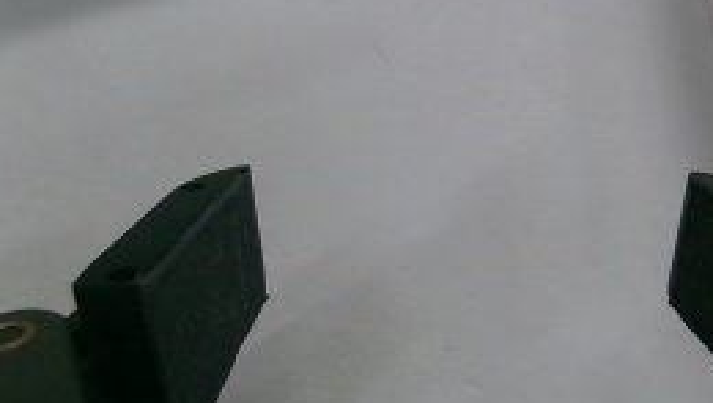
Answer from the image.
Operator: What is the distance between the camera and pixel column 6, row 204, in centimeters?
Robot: Approximately 14.3 centimeters.
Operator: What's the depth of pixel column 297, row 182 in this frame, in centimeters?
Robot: That's 15.6 centimeters.
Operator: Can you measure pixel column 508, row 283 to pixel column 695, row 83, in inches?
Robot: approx 4.4 inches
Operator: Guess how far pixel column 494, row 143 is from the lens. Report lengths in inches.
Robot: Maybe 6.7 inches.
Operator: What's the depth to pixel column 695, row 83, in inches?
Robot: That's 7.7 inches.
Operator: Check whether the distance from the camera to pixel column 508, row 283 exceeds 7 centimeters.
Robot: yes
